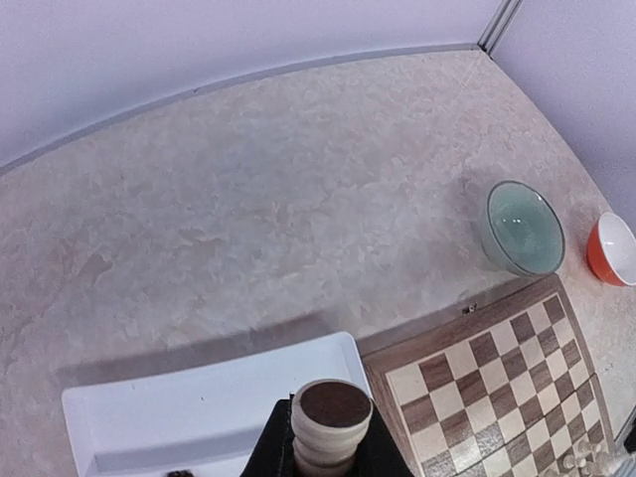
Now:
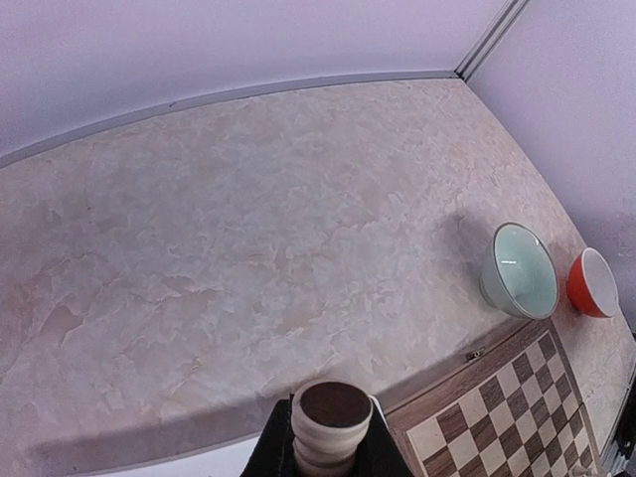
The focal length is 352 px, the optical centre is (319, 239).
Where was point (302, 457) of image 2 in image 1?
on the gripper
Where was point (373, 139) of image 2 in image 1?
[380, 109]
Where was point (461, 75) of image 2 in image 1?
[483, 46]
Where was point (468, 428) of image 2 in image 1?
[454, 380]
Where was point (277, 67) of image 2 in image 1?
[290, 50]
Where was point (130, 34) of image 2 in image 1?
[150, 33]
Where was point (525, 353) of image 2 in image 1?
[526, 312]
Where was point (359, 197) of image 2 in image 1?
[361, 160]
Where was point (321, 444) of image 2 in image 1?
on the gripper
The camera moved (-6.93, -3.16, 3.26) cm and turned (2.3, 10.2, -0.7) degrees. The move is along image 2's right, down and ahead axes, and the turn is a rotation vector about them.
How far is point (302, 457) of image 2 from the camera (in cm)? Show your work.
In image 1: it moves with the camera, so can't triangulate
Estimated depth ≈ 6.4 cm
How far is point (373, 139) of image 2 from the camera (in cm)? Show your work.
In image 1: (380, 109)
Lens distortion: too large to triangulate
Estimated depth ≈ 45.5 cm
